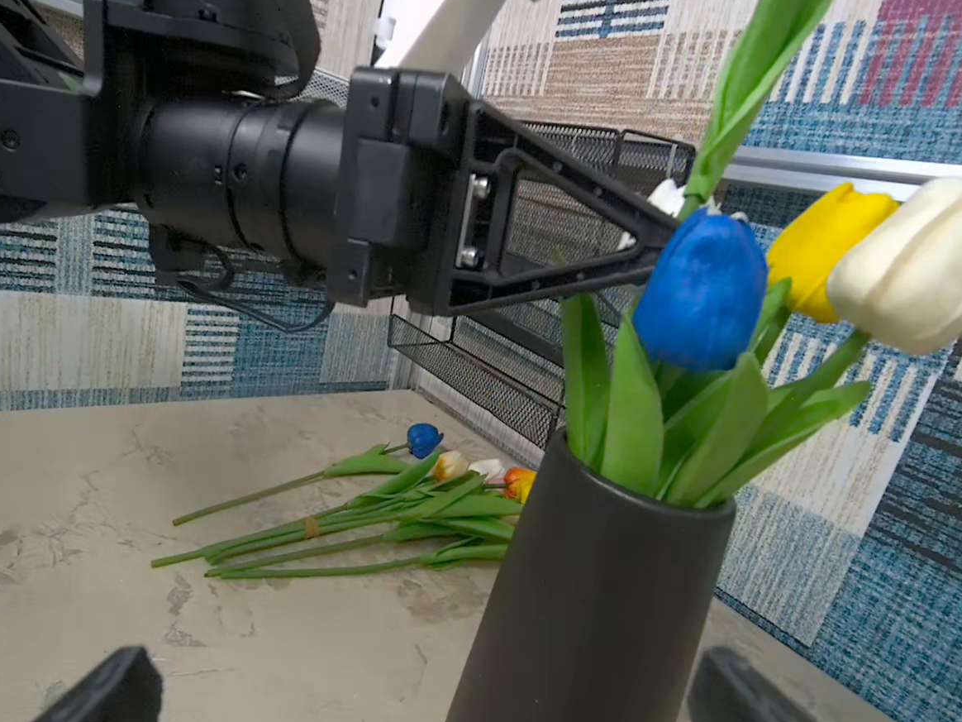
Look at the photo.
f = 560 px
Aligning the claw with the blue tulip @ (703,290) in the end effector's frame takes 3.2 inches right and 1.4 inches up.
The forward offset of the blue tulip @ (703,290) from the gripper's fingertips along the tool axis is 3.5 inches.
